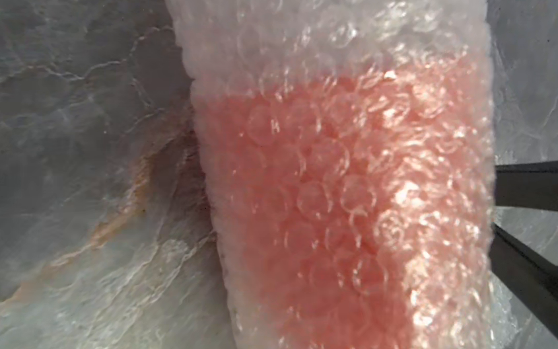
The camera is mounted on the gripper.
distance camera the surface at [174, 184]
That's 15.6 centimetres.

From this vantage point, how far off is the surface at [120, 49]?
Around 14.0 centimetres.

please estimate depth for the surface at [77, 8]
Roughly 13.1 centimetres.

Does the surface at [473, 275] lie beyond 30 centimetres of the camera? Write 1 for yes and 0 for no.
0

